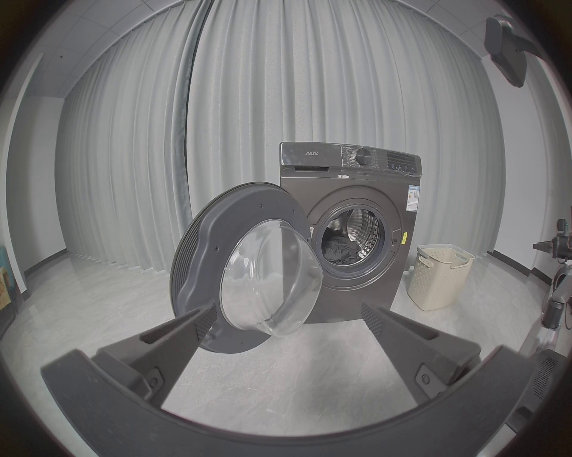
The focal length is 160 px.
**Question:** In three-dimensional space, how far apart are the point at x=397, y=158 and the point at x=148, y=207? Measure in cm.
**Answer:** 161.3 centimetres

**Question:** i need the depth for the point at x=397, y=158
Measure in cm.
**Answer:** 48.5 centimetres

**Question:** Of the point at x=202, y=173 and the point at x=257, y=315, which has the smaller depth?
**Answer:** the point at x=257, y=315

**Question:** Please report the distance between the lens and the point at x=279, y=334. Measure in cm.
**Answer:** 28.6 centimetres

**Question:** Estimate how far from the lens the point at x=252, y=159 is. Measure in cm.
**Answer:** 87.6 centimetres

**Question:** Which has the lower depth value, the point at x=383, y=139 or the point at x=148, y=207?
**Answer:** the point at x=383, y=139

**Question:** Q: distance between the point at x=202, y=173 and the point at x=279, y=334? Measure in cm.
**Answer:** 102.2 centimetres

